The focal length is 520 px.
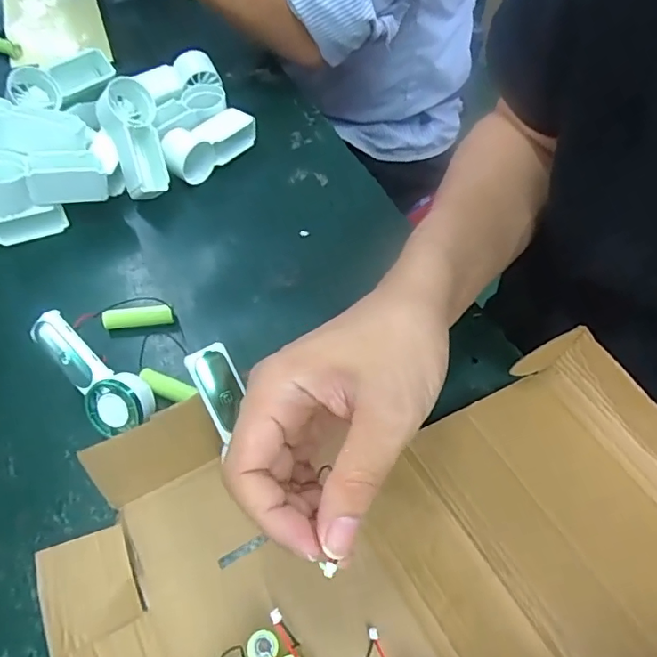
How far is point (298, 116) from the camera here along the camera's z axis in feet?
1.72

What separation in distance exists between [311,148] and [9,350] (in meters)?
0.31

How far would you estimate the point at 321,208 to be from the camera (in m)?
0.46

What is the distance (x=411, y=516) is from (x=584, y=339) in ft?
0.53

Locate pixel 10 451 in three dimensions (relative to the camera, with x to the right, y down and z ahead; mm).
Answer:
(-203, 79, 331)

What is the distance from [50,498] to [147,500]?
0.201 feet

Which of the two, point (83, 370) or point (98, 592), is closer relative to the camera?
point (98, 592)

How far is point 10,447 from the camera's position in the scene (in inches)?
13.14

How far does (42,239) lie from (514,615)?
433 mm

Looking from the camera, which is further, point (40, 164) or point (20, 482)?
point (40, 164)

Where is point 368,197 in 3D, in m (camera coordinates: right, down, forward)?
(0.035, -0.117, 0.463)

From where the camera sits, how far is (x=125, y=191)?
18.06 inches

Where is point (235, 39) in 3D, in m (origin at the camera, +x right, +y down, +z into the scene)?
(-0.110, -0.341, 0.613)

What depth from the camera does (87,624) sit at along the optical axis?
0.893ft

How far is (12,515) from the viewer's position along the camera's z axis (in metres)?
0.31

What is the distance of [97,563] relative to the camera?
280 mm

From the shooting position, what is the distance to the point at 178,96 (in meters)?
0.49

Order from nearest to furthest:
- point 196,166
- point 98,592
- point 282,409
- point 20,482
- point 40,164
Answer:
point 282,409 < point 98,592 < point 20,482 < point 40,164 < point 196,166

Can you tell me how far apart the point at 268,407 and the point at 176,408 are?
0.331 feet

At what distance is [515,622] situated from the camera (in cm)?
26.5

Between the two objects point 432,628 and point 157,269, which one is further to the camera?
point 157,269

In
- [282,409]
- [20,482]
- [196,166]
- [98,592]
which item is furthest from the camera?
[196,166]

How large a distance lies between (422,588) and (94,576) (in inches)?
7.03
